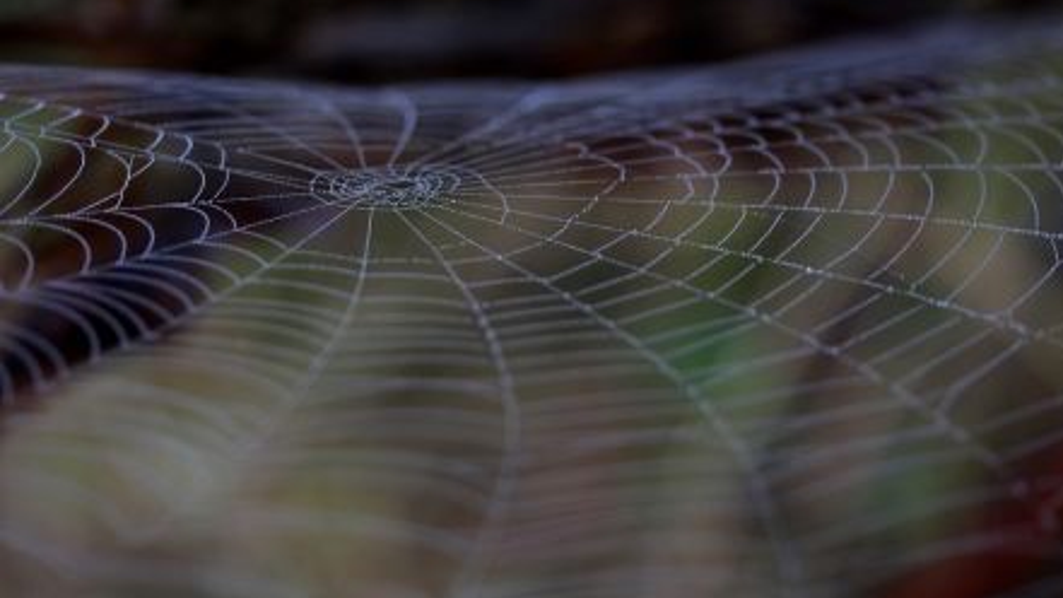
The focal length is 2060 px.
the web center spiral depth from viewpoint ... 309 mm
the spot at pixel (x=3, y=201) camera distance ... 285 mm
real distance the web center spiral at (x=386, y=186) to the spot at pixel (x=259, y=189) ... 20 mm
